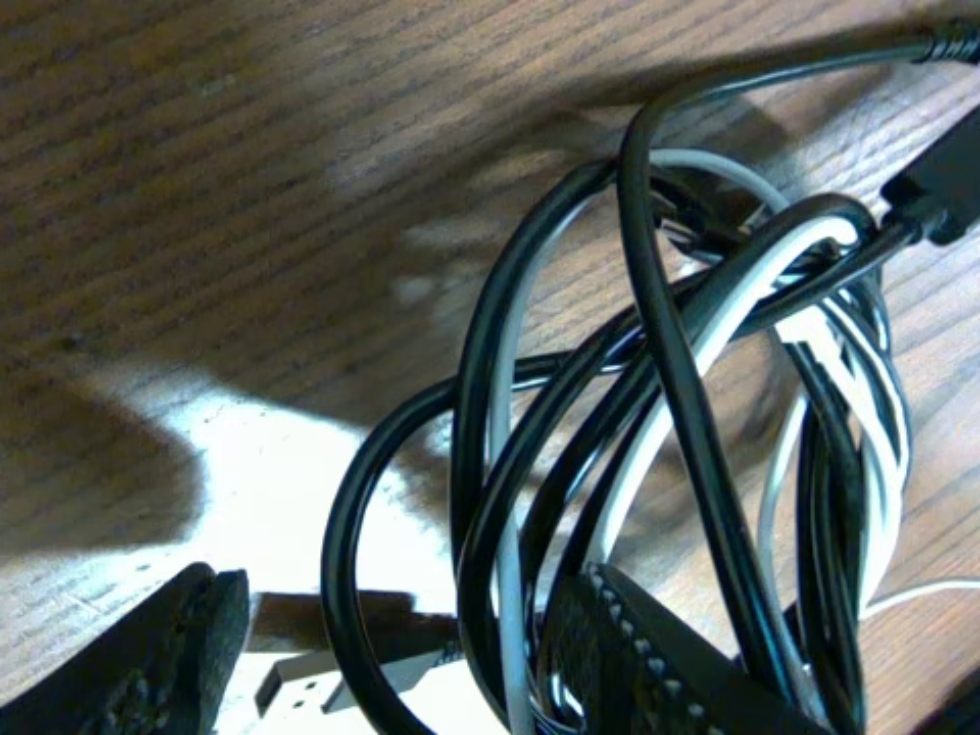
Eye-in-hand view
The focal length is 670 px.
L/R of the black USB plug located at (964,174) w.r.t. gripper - Right
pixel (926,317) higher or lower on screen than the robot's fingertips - Higher
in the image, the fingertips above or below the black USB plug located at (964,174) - Below
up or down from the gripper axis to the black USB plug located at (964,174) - Up
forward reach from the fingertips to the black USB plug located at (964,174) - 4.4 centimetres
